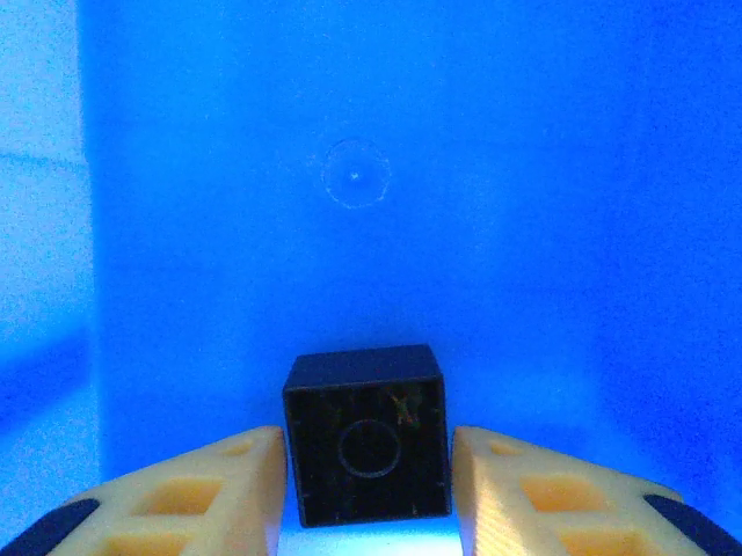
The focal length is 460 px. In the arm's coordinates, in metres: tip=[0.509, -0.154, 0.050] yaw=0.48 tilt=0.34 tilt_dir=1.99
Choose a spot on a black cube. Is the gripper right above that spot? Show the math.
Black cube: pixel (364, 408)
Going straight down, the gripper lands at: (368, 451)
Offset right in the picture ≈ -0.001 m
Offset up in the picture ≈ 0.009 m
Picture right, in the arm's axes = (cos(yaw), sin(yaw)) = (cos(0.48), sin(0.48)) = (0.887, 0.462)
Picture up, in the arm's axes = (-sin(yaw), cos(yaw)) = (-0.462, 0.887)
Move = offset right · picture right + offset up · picture up = -0.001 · (0.887, 0.462) + 0.009 · (-0.462, 0.887) = (-0.005, 0.008) m
Target = tip + move = (0.509, -0.154) + (-0.005, 0.008) = (0.504, -0.146) m
Distance to move = √((-0.005)² + 0.008²) = 0.009 m
Lined up (within 0.02 m)? 0.009 < 0.02, so yes
